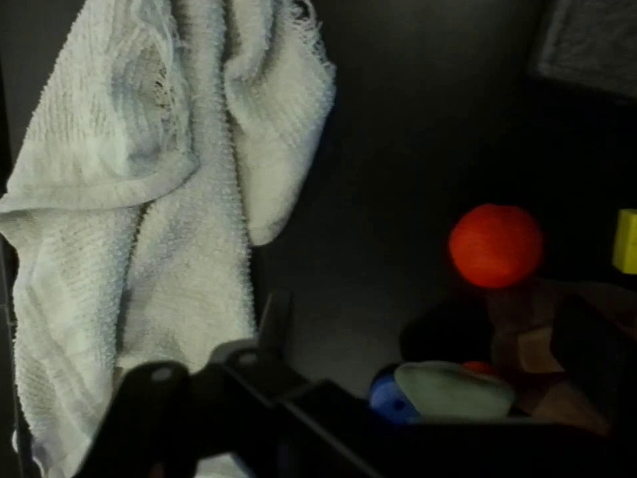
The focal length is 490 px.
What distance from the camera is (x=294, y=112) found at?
24.3 centimetres

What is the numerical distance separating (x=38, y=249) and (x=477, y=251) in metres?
0.233

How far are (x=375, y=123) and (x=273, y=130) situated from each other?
0.054 metres

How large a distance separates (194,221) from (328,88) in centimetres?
9.9

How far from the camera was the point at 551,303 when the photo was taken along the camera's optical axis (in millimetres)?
237

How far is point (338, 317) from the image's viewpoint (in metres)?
0.291

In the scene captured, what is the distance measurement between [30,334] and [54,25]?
6.75 inches

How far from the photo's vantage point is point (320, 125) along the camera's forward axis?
246 millimetres

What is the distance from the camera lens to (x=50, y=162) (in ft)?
0.846

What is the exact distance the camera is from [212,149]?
0.249 metres

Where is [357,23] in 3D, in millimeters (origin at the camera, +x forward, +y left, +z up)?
(242, -19, 107)

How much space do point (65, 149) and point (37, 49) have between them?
7.1 cm

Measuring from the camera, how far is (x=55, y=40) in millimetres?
276

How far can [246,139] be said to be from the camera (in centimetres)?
25.3

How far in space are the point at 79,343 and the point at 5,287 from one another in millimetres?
90

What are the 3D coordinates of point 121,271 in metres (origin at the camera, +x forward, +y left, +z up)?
(0.270, 0.108, -0.018)

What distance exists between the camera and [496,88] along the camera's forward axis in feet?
0.783

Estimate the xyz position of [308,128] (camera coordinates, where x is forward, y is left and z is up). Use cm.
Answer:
(24.4, 0.5, 5.5)
